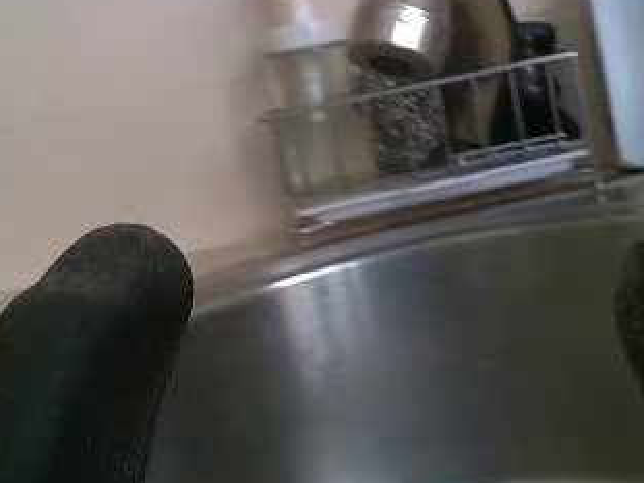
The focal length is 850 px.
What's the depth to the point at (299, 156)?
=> roughly 21.7 in
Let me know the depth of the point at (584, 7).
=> roughly 20.6 in
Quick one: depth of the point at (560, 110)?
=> roughly 20.1 in
